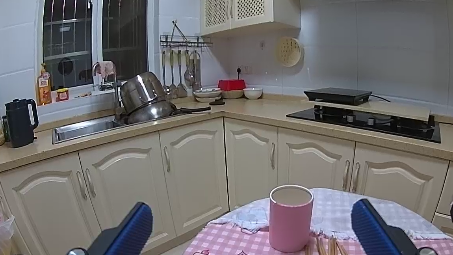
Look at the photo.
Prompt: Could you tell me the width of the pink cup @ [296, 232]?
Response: Roughly 76 mm

